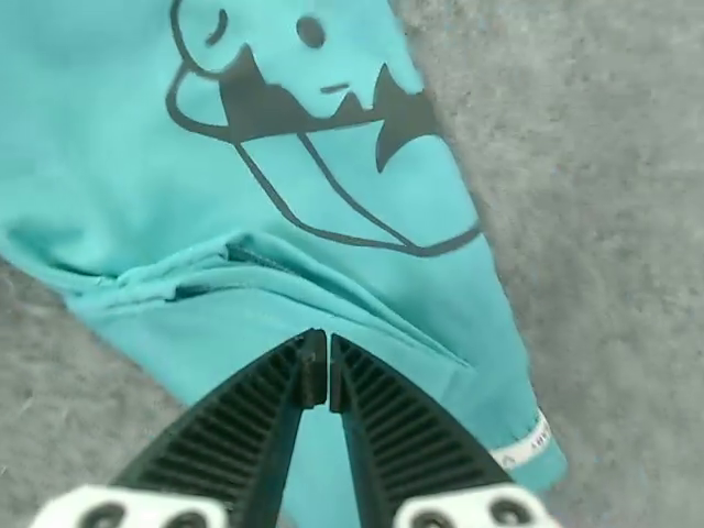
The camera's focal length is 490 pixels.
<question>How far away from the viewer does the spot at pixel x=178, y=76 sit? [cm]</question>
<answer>15.6</answer>
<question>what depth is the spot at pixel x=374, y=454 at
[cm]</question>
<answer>8.9</answer>
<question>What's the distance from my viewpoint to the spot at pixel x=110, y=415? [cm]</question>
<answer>18.8</answer>
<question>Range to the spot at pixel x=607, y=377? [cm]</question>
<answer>22.2</answer>
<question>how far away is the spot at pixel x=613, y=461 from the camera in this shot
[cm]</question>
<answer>23.7</answer>
